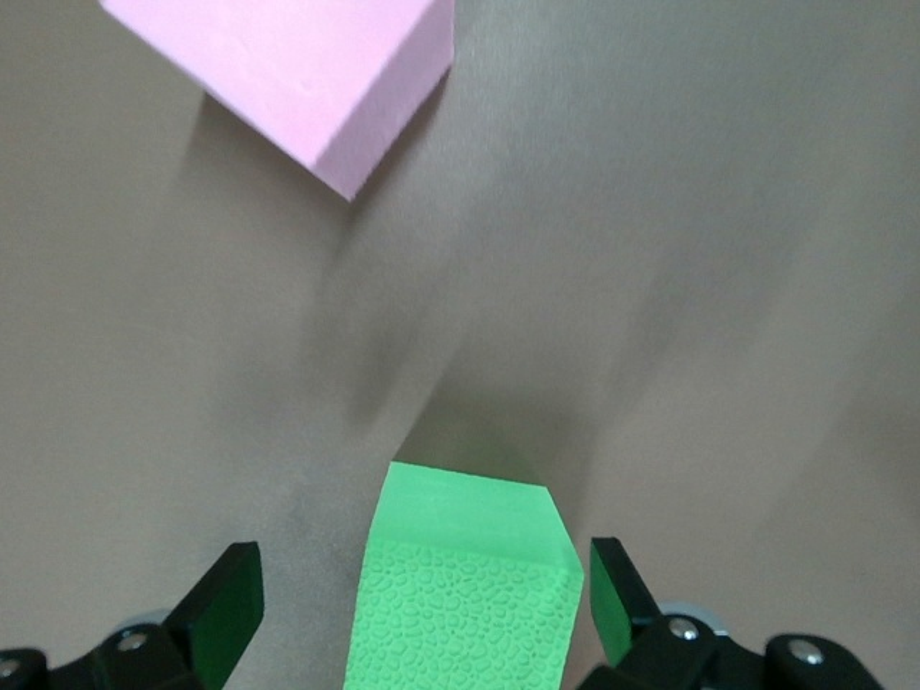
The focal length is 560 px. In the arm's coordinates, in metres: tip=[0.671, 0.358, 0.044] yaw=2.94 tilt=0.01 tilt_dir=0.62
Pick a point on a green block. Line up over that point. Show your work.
Green block: pixel (460, 590)
Going straight down, the gripper lands at: (426, 549)
Gap right in the picture ~ 0.010 m
Gap up in the picture ~ -0.004 m
Picture right, in the arm's axes = (cos(yaw), sin(yaw)) = (cos(2.94), sin(2.94)) = (-0.980, 0.200)
Picture up, in the arm's axes = (-sin(yaw), cos(yaw)) = (-0.200, -0.980)
Move = gap right * picture right + gap up * picture up = 0.010 * (-0.980, 0.200) + (-0.004) * (-0.200, -0.980) = (-0.009, 0.006) m
Goal = tip + move = (0.671, 0.358) + (-0.009, 0.006) = (0.662, 0.364) m
Distance to move = sqrt((-0.009)**2 + 0.006**2) = 0.011 m
Already lined up (within 0.02 m)? 0.011 < 0.02, so yes
